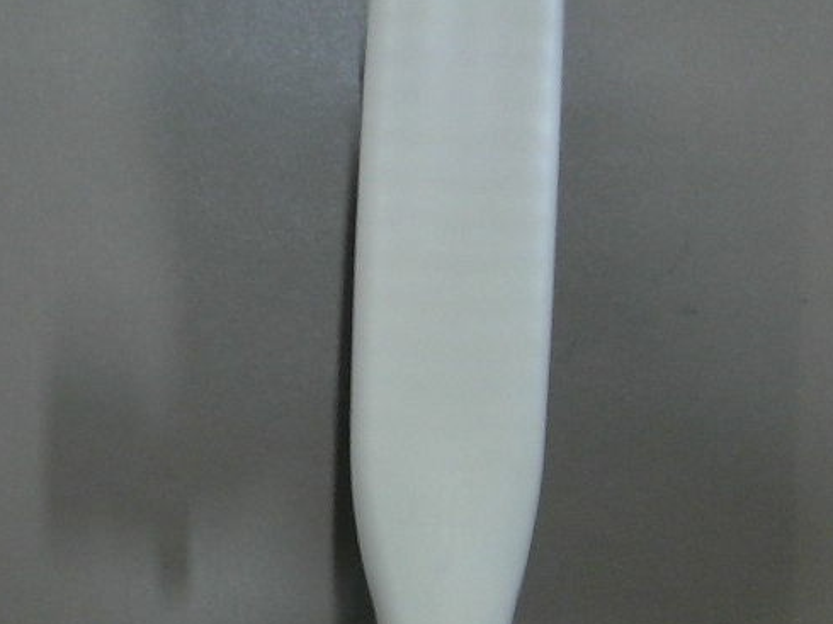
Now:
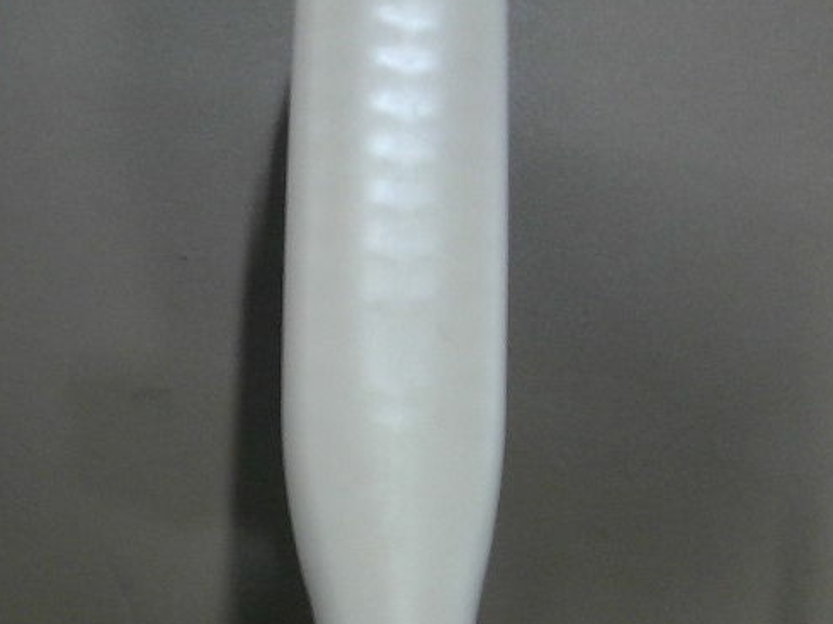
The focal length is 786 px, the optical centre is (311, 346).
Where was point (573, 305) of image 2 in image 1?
[111, 227]
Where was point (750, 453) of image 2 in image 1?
[318, 365]
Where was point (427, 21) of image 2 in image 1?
moved
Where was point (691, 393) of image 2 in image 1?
[246, 308]
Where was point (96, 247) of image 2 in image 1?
out of view
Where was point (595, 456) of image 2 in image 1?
[152, 387]
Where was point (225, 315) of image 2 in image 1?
out of view
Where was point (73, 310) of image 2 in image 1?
out of view
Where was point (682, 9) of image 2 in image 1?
out of view
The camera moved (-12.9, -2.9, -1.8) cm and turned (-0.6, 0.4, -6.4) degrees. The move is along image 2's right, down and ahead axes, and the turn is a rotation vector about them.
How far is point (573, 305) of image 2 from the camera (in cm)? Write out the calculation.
Match in image 1: (111, 227)
Lens distortion: small
Corrected for the turn = (111, 227) rotated by (0.6, -0.4, 6.4) degrees = (120, 196)
Shift in x = 120 - 573 = -453 px
Pixels from centre = 120 - 311 = -191 px
Depth = (focal length * move right - pixels from centre * move ahead) / shift = (786 * (-12.9) - (-191) * (-1.8)) / (-453) = (-10139.4 - 343.8) / (-453) = -10483.2 / (-453) = 23.1 cm
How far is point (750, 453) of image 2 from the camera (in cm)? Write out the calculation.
Match in image 1: (318, 365)
Lens distortion: small
Corrected for the turn = (318, 365) rotated by (0.6, -0.4, 6.4) degrees = (311, 357)
Shift in x = 311 - 750 = -439 px
Pixels from centre = 311 - 311 = 0 px
Depth = (focal length * move right - pixels from centre * move ahead) / shift = (786 * (-12.9) - 0 * (-1.8)) / (-439) = (-10139.4 - 0) / (-439) = -10139.4 / (-439) = 23.1 cm
